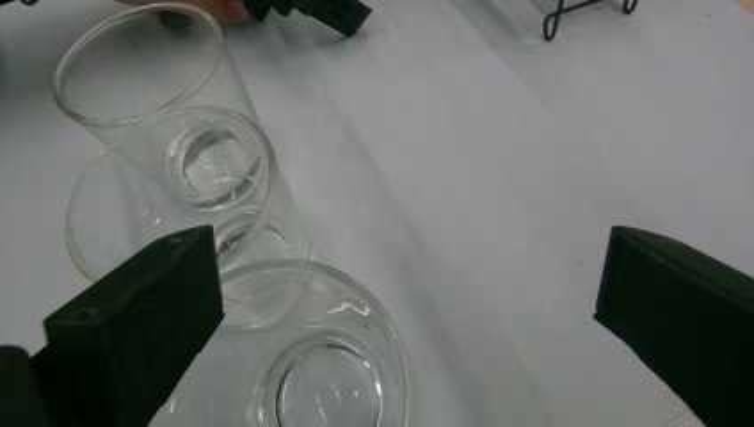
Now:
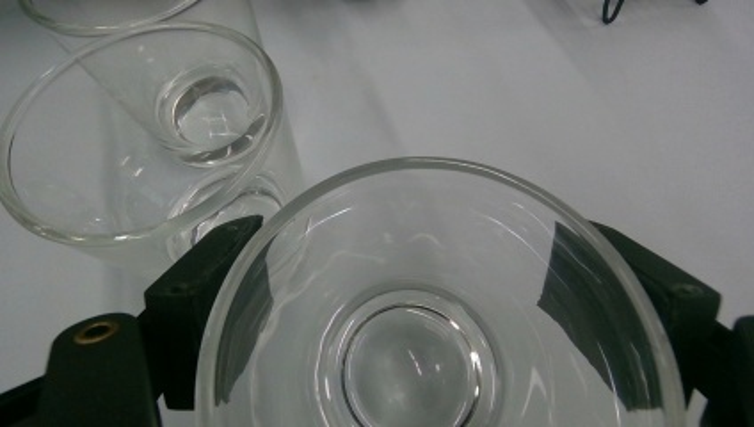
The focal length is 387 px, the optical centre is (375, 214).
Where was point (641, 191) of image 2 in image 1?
[587, 188]
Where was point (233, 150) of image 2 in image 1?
[237, 193]
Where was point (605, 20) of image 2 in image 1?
[546, 38]
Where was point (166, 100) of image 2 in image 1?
[173, 157]
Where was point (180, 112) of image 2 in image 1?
[187, 165]
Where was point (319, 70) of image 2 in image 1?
[302, 112]
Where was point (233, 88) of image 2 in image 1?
[230, 136]
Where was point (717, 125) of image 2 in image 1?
[648, 123]
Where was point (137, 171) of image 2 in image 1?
[157, 221]
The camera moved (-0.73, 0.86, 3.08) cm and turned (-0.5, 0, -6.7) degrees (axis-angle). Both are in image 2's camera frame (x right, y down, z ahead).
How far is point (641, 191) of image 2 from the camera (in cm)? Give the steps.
Match in image 1: (587, 188)
Lens distortion: small
Without the rotation = (587, 188) rotated by (0.5, 0, 6.7) degrees = (589, 210)
Disparity in x = 589 - 641 = -52 px
Pixels from centre = 589 - 375 = 214 px
Depth = (focal length × move right - pixels from centre × move ahead) / disparity = (387 × (-0.73) - 214 × 3.08) / (-52) = (-282.51 - 659.12) / (-52) = -941.63 / (-52) = 18.1 cm
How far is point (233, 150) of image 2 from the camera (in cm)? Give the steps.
Match in image 1: (237, 193)
Lens distortion: small
Without the rotation = (237, 193) rotated by (0.5, 0, 6.7) degrees = (240, 174)
Disparity in y = 174 - 150 = 24 px
Pixels from centre = 174 - 214 = -40 px
Depth = (focal length × move down - pixels from centre × move ahead) / disparity = (387 × 0.86 - (-40) × 3.08) / 24 = (332.82 - (-123.2)) / 24 = 456.02 / 24 = 19.0 cm
